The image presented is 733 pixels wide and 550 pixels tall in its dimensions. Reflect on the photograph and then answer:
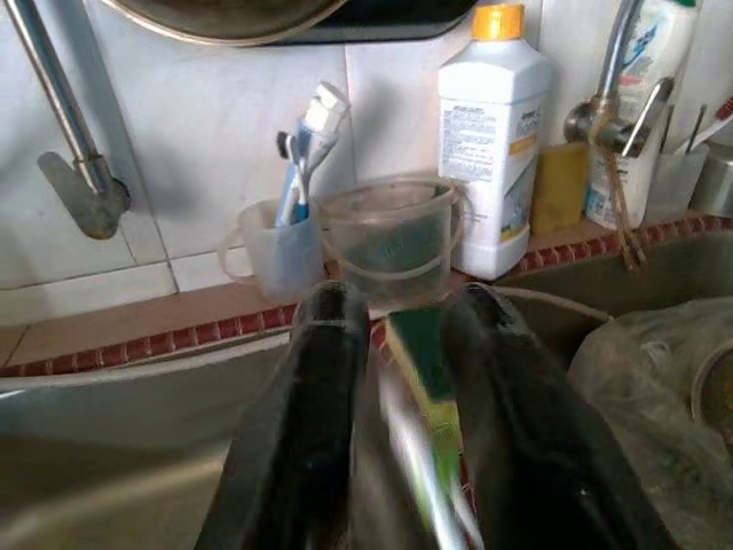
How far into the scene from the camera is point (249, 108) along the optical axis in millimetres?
390

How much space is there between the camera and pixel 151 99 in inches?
14.31

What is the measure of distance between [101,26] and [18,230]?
0.18 metres

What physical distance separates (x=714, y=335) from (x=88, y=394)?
588 millimetres

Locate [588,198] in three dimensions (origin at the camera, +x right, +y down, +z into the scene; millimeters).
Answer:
(249, -86, 524)

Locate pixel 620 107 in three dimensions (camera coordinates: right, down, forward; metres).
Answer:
(0.245, -0.163, 0.447)

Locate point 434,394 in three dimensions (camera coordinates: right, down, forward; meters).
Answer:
(0.041, 0.077, 0.291)

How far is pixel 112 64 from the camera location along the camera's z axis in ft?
1.13

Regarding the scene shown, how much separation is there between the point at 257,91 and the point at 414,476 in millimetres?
326

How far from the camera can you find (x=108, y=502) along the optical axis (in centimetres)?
41.6

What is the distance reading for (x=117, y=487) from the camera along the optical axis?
16.52 inches

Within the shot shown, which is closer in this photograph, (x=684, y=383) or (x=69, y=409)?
(x=69, y=409)

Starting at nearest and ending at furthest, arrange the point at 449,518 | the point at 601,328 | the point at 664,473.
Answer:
the point at 449,518, the point at 664,473, the point at 601,328

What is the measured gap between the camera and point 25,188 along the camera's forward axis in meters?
0.36

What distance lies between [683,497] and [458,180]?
334mm

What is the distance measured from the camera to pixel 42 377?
0.36 meters

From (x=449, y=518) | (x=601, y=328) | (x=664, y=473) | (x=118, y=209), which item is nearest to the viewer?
(x=449, y=518)

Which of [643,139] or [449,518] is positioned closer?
[449,518]

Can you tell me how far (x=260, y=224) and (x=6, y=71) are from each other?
207 millimetres

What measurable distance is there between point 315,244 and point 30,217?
235mm

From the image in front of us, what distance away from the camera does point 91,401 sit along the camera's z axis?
373 millimetres

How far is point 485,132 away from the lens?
14.73 inches
